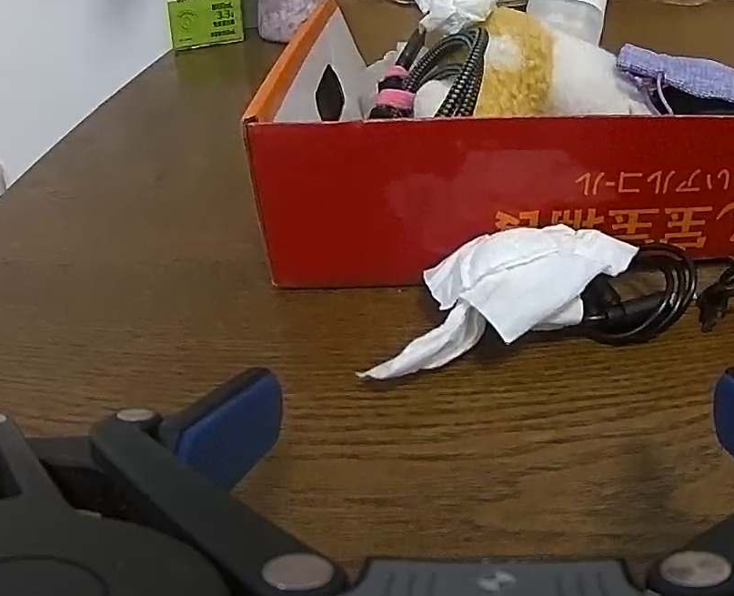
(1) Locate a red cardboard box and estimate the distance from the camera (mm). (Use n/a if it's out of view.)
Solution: (596,198), 234 mm
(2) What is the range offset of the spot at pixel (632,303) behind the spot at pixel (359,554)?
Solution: approx. 45 mm
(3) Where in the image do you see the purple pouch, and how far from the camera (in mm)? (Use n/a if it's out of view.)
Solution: (696,80), 302 mm
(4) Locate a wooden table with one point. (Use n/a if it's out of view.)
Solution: (95,180)
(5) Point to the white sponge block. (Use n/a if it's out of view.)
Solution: n/a
